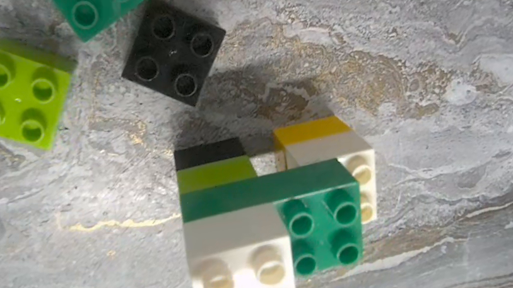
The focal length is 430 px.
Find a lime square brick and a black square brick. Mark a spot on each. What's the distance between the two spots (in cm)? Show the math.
Lime square brick: at (22, 90), depth ≈ 16.3 cm
Black square brick: at (178, 43), depth ≈ 16.6 cm
Gap in the image plane ≈ 6.2 cm
Depth gap = 16.6 - 16.3 = 0.3 cm
Straight-line distance = √(gap in the image plane² + depth gap²) = √(6.2² + 0.3²) = 6.2 cm
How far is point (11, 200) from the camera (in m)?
0.196
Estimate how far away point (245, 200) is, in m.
0.154
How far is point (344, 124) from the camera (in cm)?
19.5
